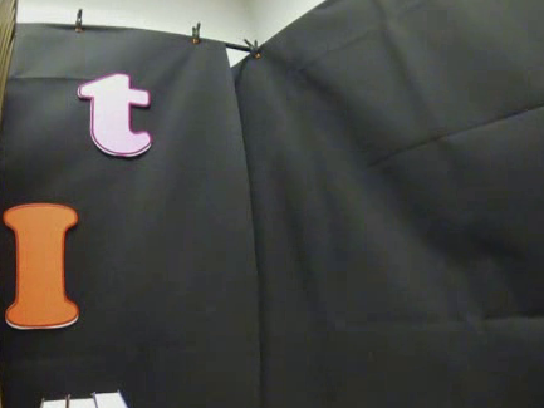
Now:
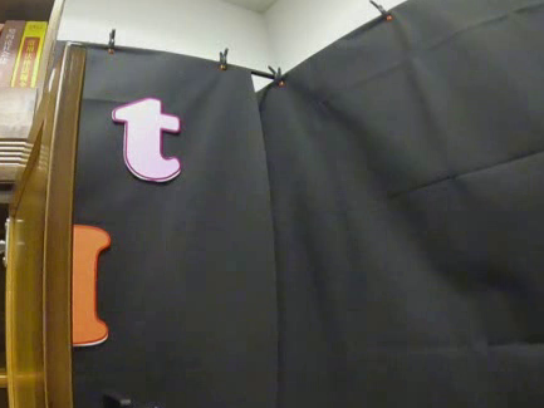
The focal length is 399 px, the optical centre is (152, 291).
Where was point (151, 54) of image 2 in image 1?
[120, 31]
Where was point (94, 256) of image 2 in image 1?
[61, 235]
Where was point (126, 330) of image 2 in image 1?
[97, 311]
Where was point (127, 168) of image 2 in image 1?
[94, 144]
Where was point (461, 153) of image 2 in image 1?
[444, 114]
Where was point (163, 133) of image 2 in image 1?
[132, 108]
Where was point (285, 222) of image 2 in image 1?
[264, 195]
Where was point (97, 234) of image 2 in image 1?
[63, 212]
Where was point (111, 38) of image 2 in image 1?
[78, 17]
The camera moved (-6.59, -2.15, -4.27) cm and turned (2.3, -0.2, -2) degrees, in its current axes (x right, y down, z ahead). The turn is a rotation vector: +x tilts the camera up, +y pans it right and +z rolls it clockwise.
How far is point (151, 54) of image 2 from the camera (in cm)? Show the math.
In image 1: (120, 31)
Lens distortion: too large to triangulate
Depth by eye ≈ 116.2 cm
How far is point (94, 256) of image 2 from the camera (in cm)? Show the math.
In image 1: (61, 235)
Lens distortion: too large to triangulate
Depth by eye ≈ 100.1 cm
